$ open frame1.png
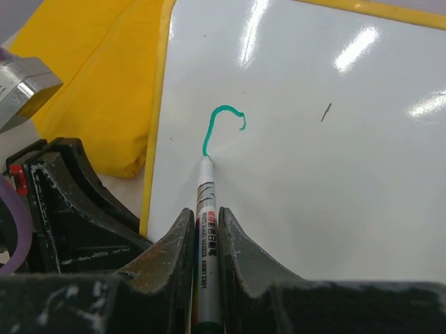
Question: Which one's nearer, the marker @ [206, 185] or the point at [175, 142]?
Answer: the marker @ [206, 185]

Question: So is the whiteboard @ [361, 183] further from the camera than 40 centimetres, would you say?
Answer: no

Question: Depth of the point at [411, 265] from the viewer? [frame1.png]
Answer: 20 centimetres

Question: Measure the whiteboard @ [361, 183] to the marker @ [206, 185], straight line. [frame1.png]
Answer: 9 centimetres

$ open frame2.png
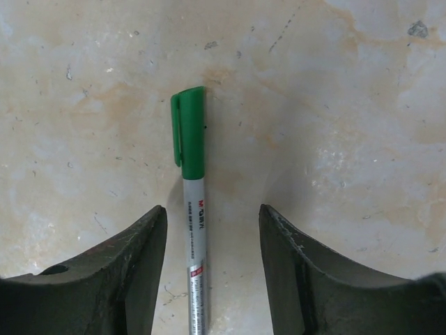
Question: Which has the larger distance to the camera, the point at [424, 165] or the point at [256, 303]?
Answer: the point at [256, 303]

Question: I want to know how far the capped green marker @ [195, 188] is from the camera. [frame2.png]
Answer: 15 centimetres

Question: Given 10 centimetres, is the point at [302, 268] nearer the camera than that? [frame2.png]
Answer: yes

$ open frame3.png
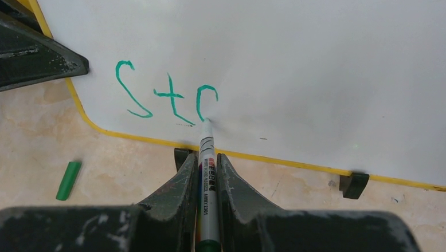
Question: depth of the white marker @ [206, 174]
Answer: 12 centimetres

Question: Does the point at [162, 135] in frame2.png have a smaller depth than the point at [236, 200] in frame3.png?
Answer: no

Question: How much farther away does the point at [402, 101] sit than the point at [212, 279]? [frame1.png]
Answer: 7 centimetres

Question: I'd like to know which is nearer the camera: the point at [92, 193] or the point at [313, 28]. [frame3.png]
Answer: the point at [313, 28]

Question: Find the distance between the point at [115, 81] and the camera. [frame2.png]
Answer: 14 centimetres

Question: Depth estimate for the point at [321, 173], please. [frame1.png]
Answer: 19 centimetres

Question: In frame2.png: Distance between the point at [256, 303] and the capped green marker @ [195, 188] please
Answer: 8 centimetres

